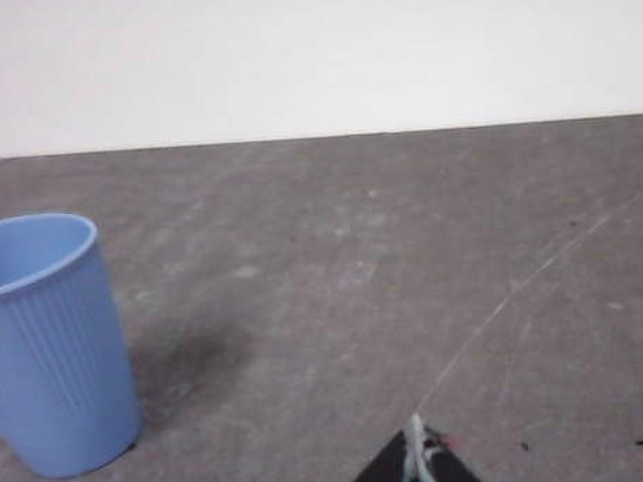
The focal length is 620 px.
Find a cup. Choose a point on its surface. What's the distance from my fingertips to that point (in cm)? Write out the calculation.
Where the fingertips would meet: at (416, 446), depth ~ 13.4 cm
Cup: at (39, 343), depth ~ 25.4 cm
Ahead = object depth - fingertip depth = 25.4 - 13.4 = 12.0 cm
Right of the fingertips ~ -15.2 cm
Down from the fingertips ~ -1.9 cm
Straight-line distance = sqrt(ahead**2 + right**2 + down**2) = sqrt(12.0**2 + (-15.2)**2 + (-1.9)**2) = 19.5 cm
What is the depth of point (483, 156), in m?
0.63
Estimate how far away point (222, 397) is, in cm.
34.4
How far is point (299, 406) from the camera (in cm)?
33.3
